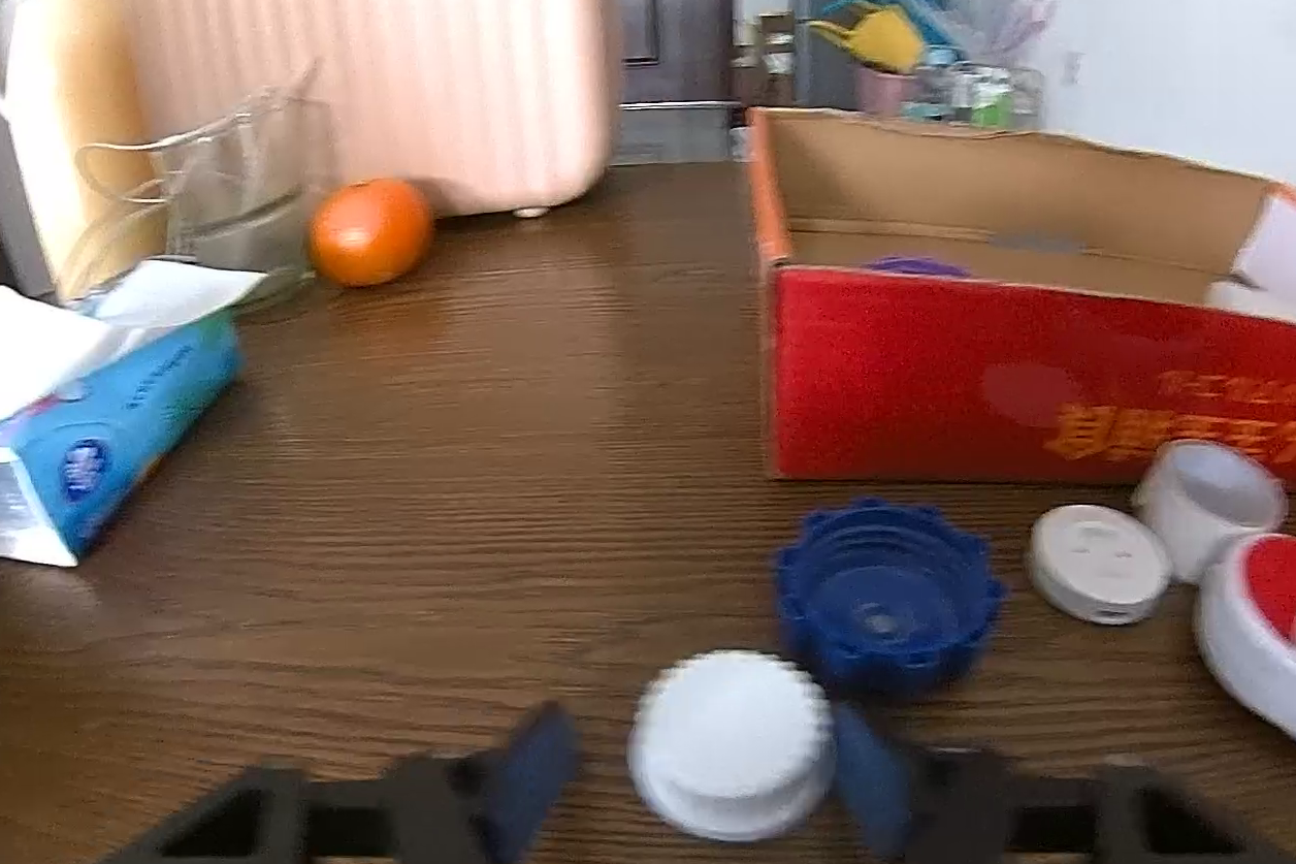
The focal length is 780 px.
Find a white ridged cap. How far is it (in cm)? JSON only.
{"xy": [731, 745], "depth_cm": 14.5}
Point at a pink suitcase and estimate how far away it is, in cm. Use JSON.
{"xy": [440, 36], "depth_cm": 34.3}
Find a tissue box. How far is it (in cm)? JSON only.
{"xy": [78, 449], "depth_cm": 20.8}
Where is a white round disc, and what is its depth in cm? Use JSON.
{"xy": [1100, 563], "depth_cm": 19.5}
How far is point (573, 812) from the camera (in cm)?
15.7
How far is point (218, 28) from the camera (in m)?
0.31
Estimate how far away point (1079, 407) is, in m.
0.21
